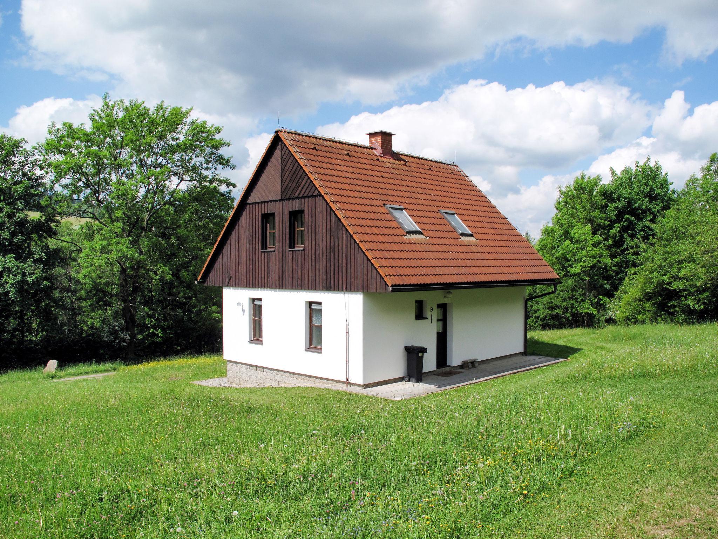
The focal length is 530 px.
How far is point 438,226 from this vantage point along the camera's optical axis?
54.7 ft

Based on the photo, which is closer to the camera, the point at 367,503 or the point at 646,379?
the point at 367,503

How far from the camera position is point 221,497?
5598mm

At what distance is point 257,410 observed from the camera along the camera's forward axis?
33.2 ft

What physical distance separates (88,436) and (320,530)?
480cm

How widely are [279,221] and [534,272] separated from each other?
889 centimetres

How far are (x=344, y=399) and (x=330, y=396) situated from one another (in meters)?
0.76

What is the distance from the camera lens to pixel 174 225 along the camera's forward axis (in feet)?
100.0

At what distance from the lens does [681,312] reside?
1089 inches

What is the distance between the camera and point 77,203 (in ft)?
95.6

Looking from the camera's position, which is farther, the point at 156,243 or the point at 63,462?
the point at 156,243

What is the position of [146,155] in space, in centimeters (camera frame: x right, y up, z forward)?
(-1169, 624, 2930)

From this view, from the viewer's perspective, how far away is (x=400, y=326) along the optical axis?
571 inches

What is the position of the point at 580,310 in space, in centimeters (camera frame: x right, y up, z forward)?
(1620, -301, 3894)

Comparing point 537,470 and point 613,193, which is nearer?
point 537,470

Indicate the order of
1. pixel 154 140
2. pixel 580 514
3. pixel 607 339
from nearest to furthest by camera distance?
pixel 580 514 < pixel 607 339 < pixel 154 140

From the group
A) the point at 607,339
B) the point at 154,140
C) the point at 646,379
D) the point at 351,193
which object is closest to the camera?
the point at 646,379

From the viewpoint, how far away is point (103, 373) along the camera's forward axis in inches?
943

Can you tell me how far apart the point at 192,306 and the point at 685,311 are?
89.6ft

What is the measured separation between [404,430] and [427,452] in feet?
2.77

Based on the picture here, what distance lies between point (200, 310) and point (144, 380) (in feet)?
43.0

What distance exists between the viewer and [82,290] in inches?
1178

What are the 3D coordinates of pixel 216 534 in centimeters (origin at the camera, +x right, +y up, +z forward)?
(-134, -249, 501)
